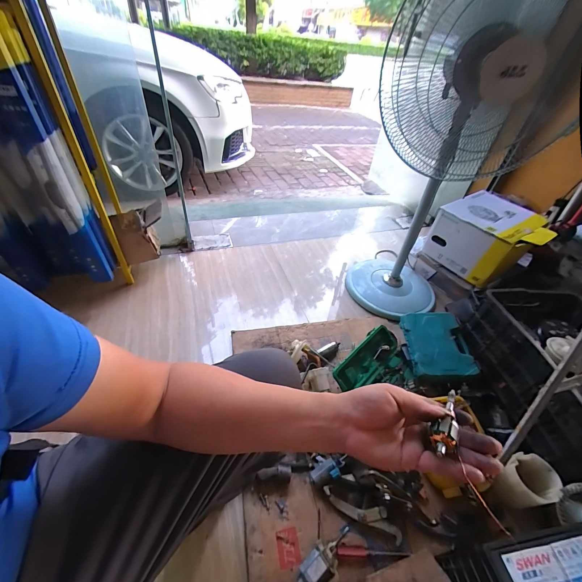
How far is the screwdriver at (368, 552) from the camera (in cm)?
59.3
